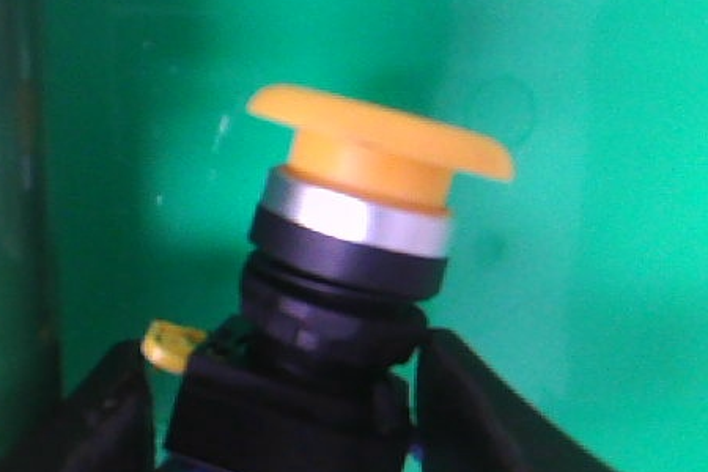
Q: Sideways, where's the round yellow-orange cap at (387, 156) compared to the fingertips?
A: 1.1 centimeters right or so.
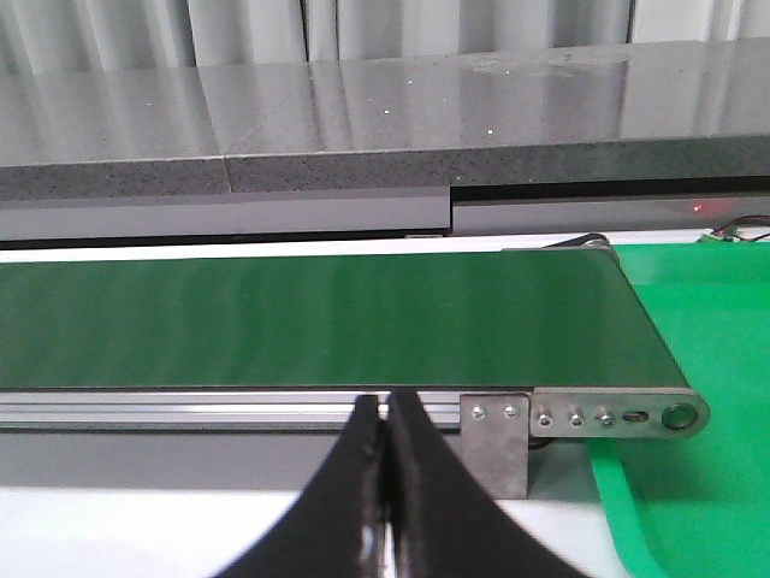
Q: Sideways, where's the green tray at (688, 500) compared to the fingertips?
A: 15.3 centimeters right or so.
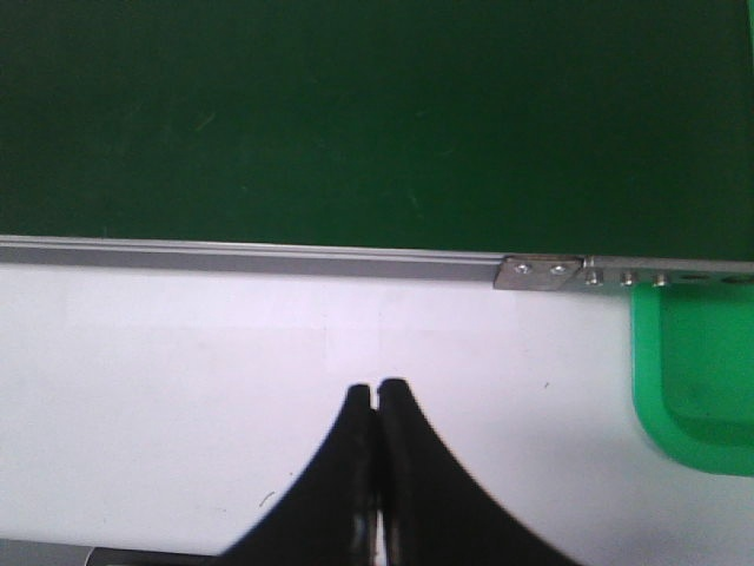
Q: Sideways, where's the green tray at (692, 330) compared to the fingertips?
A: 16.2 centimeters right or so.
